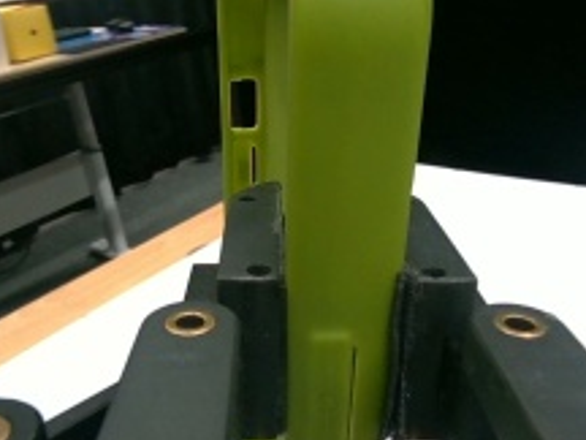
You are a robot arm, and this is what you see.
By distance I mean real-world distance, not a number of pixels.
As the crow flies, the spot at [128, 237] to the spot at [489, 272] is 182.1 centimetres.
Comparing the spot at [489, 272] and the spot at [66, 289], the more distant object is the spot at [66, 289].
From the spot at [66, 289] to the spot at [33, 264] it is 164.5 centimetres.
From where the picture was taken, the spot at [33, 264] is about 203.5 centimetres away.
